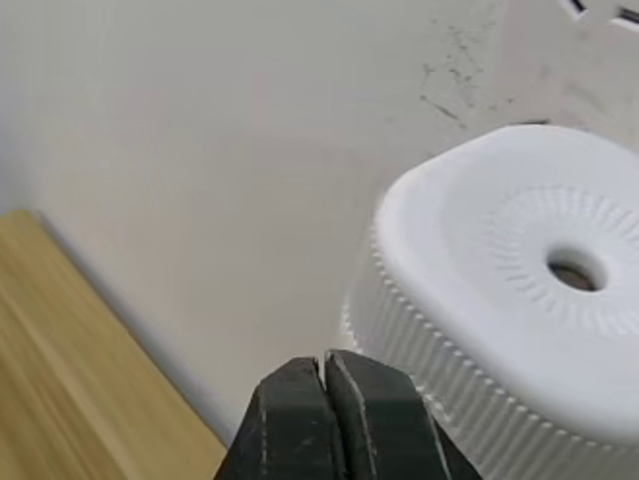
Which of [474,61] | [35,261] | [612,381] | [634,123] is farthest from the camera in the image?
[35,261]

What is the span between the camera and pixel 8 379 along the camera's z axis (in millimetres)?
429

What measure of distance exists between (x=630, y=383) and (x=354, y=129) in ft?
0.59

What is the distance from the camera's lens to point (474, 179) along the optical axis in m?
0.12

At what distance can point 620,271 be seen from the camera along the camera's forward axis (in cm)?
11.8

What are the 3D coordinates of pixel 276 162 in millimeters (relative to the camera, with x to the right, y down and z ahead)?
(-18, -31, 312)

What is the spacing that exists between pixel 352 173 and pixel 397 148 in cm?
2.6

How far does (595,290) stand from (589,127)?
54 mm

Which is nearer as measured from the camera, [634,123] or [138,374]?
[634,123]

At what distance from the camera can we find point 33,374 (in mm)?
435

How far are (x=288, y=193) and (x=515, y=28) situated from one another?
0.498 ft

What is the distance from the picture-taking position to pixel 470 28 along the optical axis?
218 mm

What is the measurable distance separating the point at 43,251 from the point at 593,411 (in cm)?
50.3

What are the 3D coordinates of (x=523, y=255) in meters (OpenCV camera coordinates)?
(0.030, 0.003, 0.114)

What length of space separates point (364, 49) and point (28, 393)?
0.952 feet

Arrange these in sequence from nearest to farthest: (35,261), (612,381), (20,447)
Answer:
(612,381), (20,447), (35,261)

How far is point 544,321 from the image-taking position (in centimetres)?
10.4

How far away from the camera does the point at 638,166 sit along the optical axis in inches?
5.42

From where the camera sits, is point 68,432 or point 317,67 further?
point 68,432

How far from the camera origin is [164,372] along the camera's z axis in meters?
0.47

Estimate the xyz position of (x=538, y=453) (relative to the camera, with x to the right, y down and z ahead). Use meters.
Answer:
(0.028, 0.027, 0.096)

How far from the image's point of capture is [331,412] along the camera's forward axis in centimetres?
7.5

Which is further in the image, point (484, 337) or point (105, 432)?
point (105, 432)
